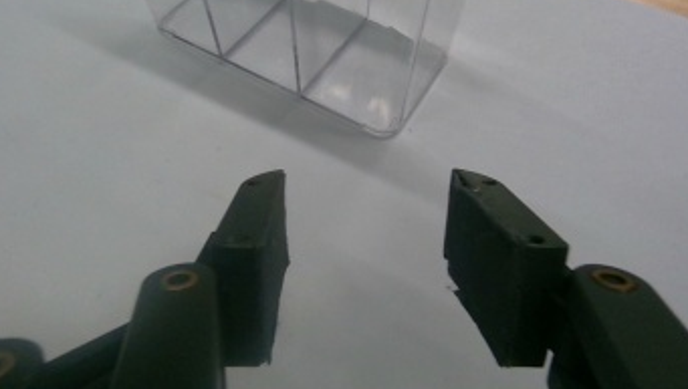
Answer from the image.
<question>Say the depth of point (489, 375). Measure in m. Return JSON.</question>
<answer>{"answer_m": 0.134}</answer>
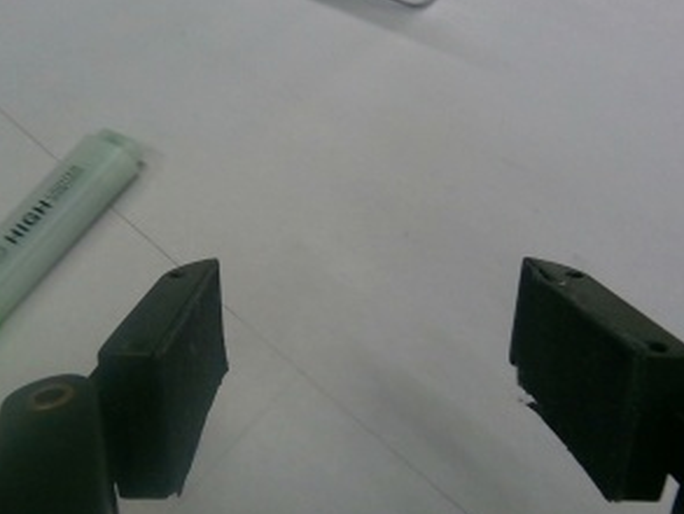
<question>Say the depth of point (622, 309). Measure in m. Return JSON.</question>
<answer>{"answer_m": 0.080}</answer>
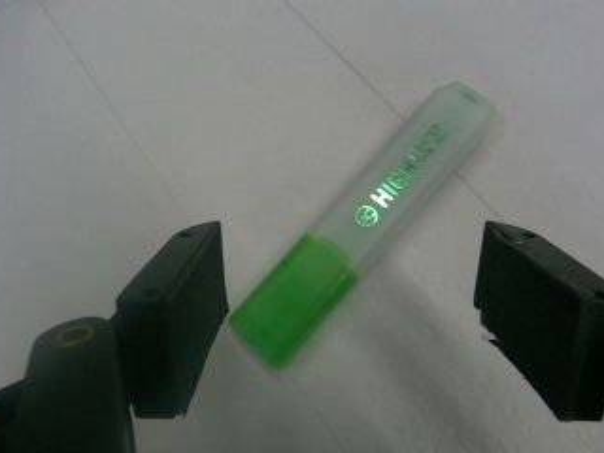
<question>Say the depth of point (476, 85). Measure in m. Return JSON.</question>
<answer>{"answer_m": 0.165}</answer>
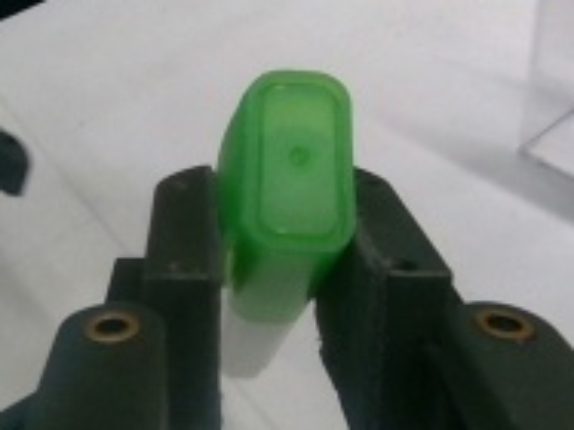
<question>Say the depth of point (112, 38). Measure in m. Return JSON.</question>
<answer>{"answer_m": 0.430}</answer>
